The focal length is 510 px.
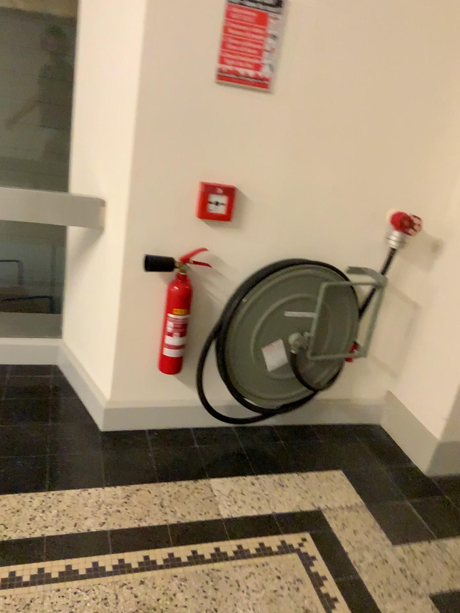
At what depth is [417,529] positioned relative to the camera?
1.95m

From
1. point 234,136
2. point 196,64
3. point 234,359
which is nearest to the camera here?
point 196,64

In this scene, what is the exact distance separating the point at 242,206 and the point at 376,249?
2.17ft

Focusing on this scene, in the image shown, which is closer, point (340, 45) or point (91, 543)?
point (91, 543)

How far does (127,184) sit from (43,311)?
1.19m

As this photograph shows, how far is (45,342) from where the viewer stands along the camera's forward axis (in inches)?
103

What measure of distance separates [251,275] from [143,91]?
2.58ft

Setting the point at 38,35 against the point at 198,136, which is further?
the point at 38,35

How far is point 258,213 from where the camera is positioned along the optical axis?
2045mm

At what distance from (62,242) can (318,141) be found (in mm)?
1283

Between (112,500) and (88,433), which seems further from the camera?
(88,433)

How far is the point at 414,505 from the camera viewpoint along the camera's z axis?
208 cm

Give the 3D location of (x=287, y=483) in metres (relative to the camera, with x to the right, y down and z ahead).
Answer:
(0.23, 0.73, 2.07)

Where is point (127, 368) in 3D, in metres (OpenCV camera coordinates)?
(-0.44, 0.27, 2.14)

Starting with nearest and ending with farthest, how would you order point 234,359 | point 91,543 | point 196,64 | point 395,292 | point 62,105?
point 91,543
point 196,64
point 234,359
point 62,105
point 395,292

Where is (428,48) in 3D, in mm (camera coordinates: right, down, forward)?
(767, -996, 1971)

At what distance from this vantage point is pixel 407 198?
86.6 inches

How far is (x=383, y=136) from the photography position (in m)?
2.06

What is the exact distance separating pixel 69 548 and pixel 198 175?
1358mm

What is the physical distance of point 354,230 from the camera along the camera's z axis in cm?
219

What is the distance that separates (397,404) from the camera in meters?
2.46

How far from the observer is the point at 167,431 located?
2.25m

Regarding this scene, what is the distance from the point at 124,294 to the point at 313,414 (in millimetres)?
1135
